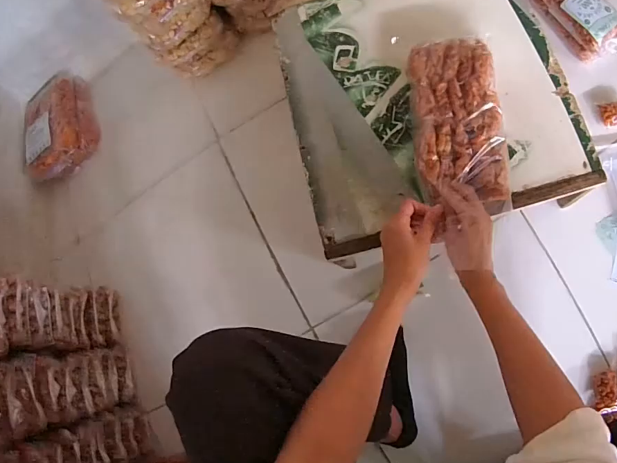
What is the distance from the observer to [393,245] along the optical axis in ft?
1.496

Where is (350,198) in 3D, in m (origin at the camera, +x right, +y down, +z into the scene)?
(0.053, -0.042, 0.546)

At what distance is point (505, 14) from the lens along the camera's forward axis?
516 millimetres

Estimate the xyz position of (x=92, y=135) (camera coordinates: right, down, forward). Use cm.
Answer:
(-50.0, -21.3, 87.0)

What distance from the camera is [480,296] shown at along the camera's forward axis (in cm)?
42.4

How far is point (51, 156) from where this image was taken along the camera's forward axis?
82.6 cm

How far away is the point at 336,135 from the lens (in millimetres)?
556

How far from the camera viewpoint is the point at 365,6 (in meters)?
0.568

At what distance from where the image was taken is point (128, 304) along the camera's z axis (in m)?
0.785

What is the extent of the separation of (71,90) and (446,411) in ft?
3.365

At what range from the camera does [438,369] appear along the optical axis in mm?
626

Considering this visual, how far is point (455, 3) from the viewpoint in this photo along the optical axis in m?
0.537

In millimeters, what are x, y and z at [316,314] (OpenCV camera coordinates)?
(12, 138, 696)
